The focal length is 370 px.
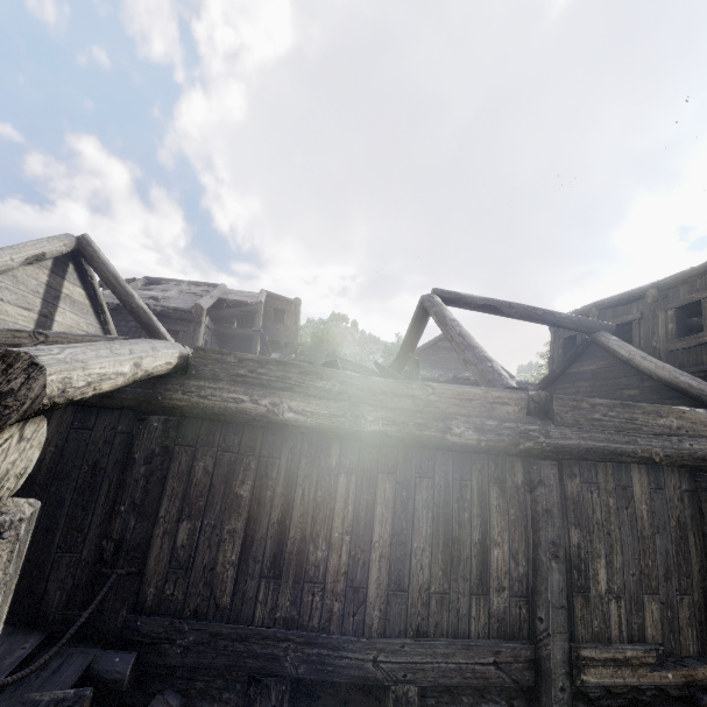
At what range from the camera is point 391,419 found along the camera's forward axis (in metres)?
4.57

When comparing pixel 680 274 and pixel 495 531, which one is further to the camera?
pixel 680 274

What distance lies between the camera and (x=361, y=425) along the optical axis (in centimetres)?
450

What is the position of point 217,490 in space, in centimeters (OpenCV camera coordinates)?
(-154, 155, 419)

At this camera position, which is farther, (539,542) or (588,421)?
(588,421)

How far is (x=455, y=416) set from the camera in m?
4.77

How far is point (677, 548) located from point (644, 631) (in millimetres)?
1106

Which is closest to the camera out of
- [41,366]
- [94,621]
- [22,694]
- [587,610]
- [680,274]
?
[41,366]

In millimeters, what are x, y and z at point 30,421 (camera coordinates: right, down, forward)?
(-2013, 424, 2303)

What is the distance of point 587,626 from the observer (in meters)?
4.44

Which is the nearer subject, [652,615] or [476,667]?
[476,667]

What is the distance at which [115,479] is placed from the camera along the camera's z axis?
4.05 meters

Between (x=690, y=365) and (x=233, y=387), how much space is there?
1211 centimetres

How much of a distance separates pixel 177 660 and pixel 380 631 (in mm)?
2108

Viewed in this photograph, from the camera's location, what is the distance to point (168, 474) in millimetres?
4130

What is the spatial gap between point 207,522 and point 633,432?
18.0 ft

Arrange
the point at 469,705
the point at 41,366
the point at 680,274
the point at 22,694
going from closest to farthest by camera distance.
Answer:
the point at 41,366 < the point at 22,694 < the point at 469,705 < the point at 680,274

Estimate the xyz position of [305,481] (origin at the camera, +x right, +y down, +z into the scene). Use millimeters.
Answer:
(-560, 1501, 4351)

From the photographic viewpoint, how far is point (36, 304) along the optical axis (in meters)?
8.33

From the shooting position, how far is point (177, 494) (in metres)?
4.10

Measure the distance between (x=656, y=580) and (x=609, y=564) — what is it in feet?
2.18

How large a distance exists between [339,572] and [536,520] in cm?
246

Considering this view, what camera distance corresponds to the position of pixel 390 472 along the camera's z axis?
4.55m
